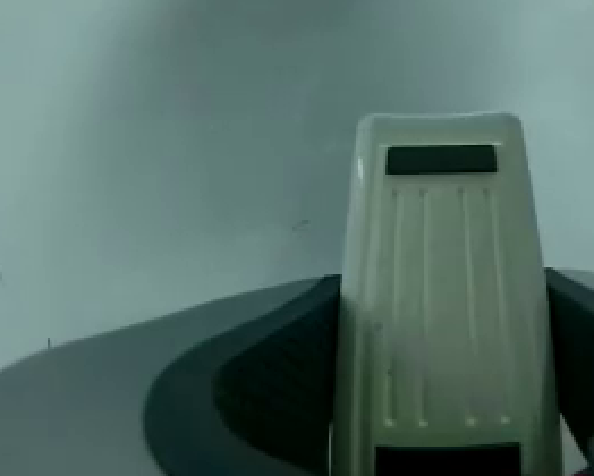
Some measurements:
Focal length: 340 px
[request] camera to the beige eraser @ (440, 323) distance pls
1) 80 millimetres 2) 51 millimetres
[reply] 1
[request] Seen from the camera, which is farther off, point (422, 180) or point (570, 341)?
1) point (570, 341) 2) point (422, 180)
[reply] 2
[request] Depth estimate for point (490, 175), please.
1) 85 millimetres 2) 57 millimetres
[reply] 1
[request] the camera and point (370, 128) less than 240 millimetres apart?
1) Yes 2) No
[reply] 1
